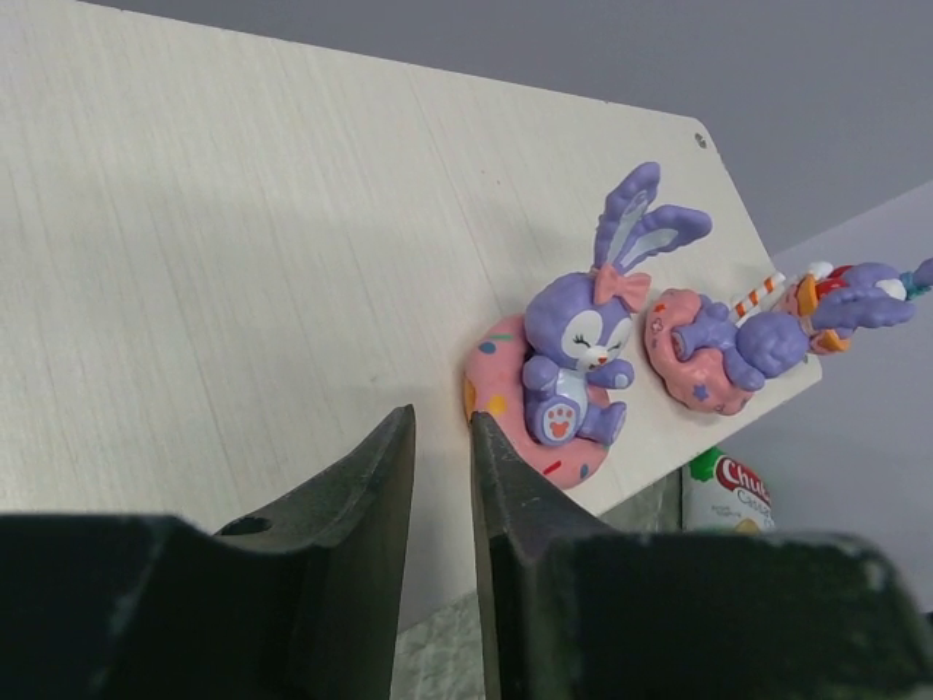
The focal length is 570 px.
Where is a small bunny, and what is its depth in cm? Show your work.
Position in the image: (578, 321)
Opposite edges: (540, 443), (659, 178)
Apparent size = √((659 − 540)² + (443 − 178)²) = 290 px
Physical size ≈ 8.4 cm
Depth = focal length × physical size / apparent size = 570 × 8.4 / 290 = 16.5 cm
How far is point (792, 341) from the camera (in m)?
0.23
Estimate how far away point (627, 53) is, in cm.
47.3
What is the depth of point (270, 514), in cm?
8.0
